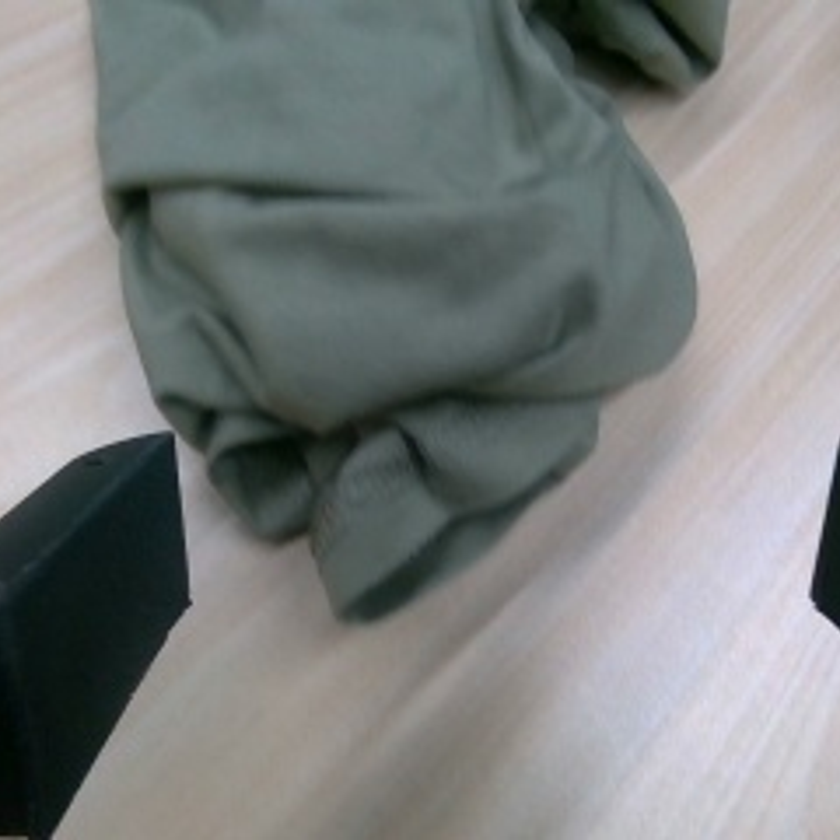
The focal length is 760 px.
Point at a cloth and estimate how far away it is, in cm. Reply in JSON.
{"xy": [404, 257], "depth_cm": 14.4}
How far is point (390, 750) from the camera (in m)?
0.158
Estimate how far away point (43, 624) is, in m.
0.065
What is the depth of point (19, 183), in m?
0.208
